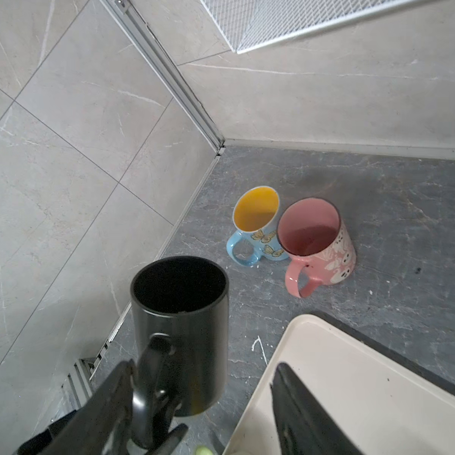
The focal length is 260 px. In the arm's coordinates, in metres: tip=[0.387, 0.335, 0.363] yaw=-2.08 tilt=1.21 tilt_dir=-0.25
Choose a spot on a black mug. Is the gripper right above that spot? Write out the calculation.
Black mug: at (179, 289)
Spot straight below the gripper: (352, 418)
Error right in the picture ≈ -0.075 m
Error up in the picture ≈ 0.082 m
Picture right, in the arm's axes = (cos(yaw), sin(yaw)) = (cos(-2.08), sin(-2.08)) = (-0.487, -0.873)
Picture up, in the arm's axes = (-sin(yaw), cos(yaw)) = (0.873, -0.487)
Move = error right × picture right + error up × picture up = -0.075 × (-0.487, -0.873) + 0.082 × (0.873, -0.487) = (0.108, 0.026) m
Target = tip + move = (0.387, 0.335) + (0.108, 0.026) = (0.495, 0.361) m
Distance to move = √(0.108² + 0.026²) = 0.111 m
Lined up (within 0.02 m)? 0.111 ≥ 0.02, so no
